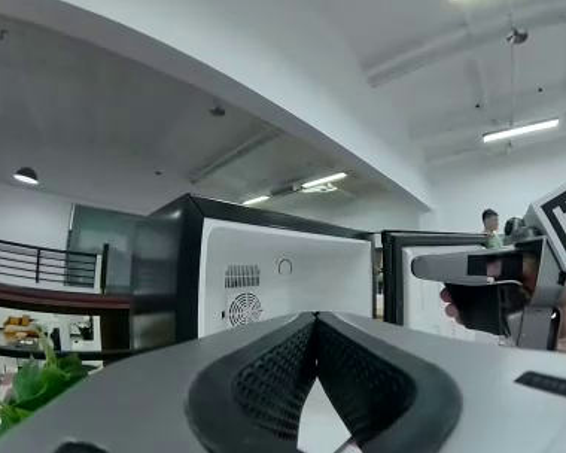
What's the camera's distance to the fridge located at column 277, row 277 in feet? Approximately 1.8 feet
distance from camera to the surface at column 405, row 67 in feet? Approximately 6.7 feet
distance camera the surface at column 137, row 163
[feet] Approximately 13.5 feet
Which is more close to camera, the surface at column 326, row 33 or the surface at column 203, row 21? The surface at column 203, row 21
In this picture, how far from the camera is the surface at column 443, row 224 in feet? Approximately 12.4 feet
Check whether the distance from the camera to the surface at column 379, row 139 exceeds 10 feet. No
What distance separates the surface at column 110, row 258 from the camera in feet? Approximately 14.0 feet
